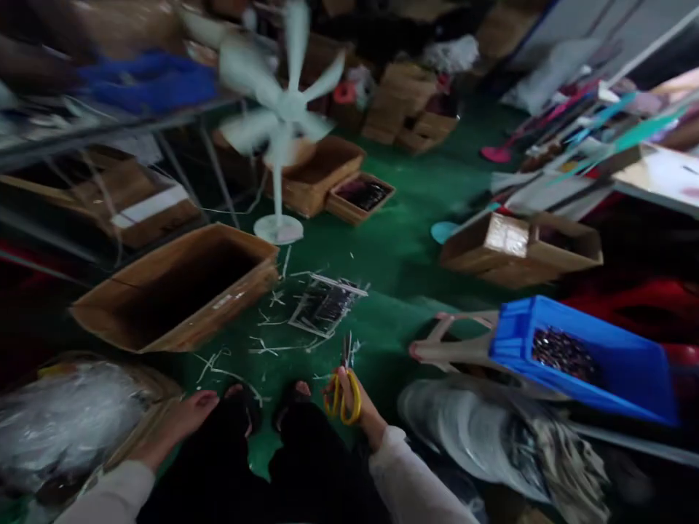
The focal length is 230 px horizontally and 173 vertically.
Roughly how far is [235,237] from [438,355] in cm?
119.4

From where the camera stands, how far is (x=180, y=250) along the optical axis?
2.698 ft

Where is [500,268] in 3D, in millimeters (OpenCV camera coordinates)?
(916, 52, 1572)

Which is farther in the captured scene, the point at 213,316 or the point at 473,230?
the point at 473,230

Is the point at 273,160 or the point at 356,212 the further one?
the point at 356,212

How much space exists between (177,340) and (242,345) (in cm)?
38.4

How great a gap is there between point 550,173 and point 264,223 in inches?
60.45

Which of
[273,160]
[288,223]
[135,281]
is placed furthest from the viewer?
[288,223]

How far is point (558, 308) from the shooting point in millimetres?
912

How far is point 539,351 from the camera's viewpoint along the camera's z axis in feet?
2.99

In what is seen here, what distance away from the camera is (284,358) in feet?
3.54

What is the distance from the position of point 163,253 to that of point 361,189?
1.17 m

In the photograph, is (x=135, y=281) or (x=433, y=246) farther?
(x=433, y=246)

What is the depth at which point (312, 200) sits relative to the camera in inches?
51.93

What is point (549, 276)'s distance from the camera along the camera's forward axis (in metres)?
1.66

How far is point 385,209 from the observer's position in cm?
185.6

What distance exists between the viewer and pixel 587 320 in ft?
3.12

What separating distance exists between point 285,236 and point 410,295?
940mm

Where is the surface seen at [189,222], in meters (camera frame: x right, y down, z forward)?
(-0.915, -0.302, 1.182)

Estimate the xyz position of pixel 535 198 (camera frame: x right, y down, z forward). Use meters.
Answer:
(1.062, -0.491, 1.516)

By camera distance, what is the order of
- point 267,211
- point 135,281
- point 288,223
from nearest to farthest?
point 135,281, point 288,223, point 267,211

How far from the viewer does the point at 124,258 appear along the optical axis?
98.3 cm

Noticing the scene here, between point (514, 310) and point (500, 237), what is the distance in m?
0.58
